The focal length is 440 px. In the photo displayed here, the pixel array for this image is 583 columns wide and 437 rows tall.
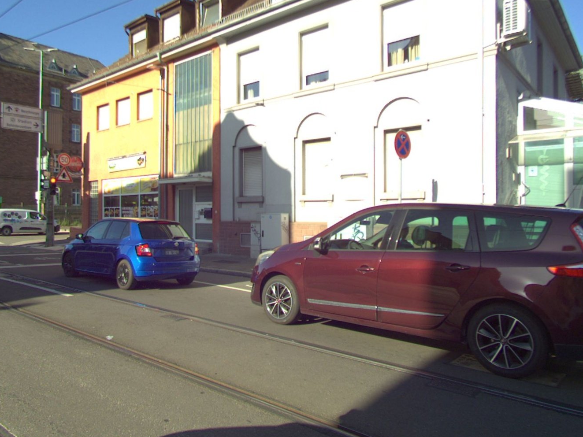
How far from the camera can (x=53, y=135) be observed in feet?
161

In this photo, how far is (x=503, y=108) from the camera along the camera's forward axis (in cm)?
1064

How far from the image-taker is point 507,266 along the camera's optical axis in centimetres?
419

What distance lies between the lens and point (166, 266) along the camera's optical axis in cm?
839

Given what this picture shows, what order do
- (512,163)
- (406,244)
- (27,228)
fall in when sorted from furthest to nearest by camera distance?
1. (27,228)
2. (512,163)
3. (406,244)

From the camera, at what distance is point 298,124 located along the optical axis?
523 inches

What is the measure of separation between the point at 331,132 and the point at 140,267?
6.87 metres

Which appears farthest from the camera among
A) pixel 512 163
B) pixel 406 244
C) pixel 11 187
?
pixel 11 187

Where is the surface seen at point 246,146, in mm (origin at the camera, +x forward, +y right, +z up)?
(14877, -1553, 2383)

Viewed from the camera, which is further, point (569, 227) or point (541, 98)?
point (541, 98)

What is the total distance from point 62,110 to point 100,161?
36.2 meters

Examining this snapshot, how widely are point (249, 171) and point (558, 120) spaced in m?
8.73

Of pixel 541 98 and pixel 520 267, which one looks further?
pixel 541 98

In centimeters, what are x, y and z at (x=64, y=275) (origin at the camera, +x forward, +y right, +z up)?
(966, -518, -127)

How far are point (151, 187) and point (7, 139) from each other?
37544 millimetres

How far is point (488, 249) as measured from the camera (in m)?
4.36

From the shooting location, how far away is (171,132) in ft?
55.0

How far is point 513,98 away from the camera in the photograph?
38.1ft

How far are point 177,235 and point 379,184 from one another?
5746 mm

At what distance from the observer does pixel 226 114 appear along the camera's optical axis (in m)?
15.1

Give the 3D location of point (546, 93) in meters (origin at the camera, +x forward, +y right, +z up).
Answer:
(11.59, 6.33, 3.06)

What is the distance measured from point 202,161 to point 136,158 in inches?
162
